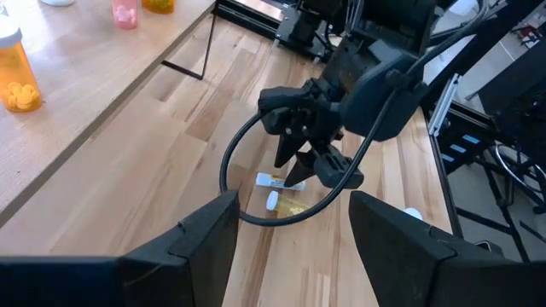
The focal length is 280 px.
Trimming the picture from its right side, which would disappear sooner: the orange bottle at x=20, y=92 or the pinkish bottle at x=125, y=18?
the pinkish bottle
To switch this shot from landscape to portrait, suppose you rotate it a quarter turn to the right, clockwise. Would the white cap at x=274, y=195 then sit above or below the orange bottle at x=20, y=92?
below
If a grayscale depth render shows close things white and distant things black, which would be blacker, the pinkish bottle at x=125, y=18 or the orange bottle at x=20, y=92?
the pinkish bottle
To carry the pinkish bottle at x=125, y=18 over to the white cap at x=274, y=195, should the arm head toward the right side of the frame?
yes
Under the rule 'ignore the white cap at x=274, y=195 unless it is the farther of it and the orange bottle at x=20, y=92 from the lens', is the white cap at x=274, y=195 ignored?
no
